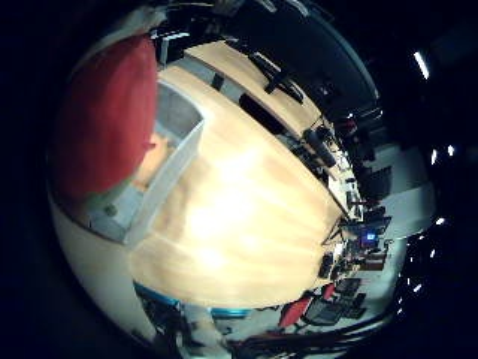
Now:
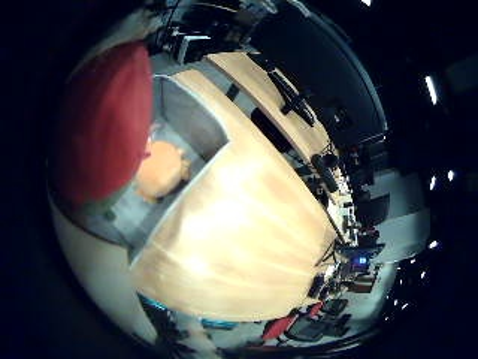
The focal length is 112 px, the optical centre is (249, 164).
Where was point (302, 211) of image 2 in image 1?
[301, 189]
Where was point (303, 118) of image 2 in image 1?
[291, 96]
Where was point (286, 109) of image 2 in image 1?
[270, 88]
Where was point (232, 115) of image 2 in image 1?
[216, 103]
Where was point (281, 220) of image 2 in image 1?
[280, 199]
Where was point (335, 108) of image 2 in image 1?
[321, 81]
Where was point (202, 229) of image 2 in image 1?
[199, 215]
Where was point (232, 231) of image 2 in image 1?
[229, 213]
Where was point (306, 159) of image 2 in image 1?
[299, 136]
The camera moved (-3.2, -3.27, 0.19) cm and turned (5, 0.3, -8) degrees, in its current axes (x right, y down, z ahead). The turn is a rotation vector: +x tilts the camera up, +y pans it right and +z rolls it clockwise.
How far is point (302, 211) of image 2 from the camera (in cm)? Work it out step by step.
Same point in image 1: (301, 189)
Lens distortion: too large to triangulate
Depth by eye ≈ 51.1 cm
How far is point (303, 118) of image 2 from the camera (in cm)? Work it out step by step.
Same point in image 1: (291, 96)
Lens distortion: too large to triangulate
Depth by eye ≈ 65.6 cm
